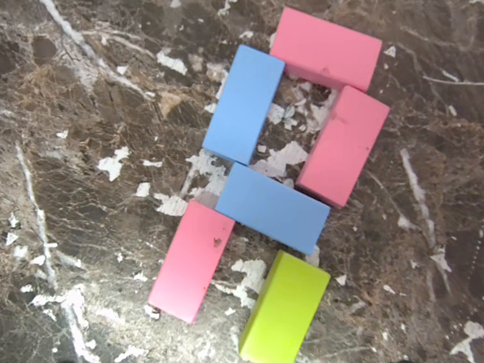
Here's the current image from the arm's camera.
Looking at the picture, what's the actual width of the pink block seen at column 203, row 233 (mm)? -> ~28 mm
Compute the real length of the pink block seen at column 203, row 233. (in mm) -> ~60 mm
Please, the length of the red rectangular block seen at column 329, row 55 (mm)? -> ~60 mm
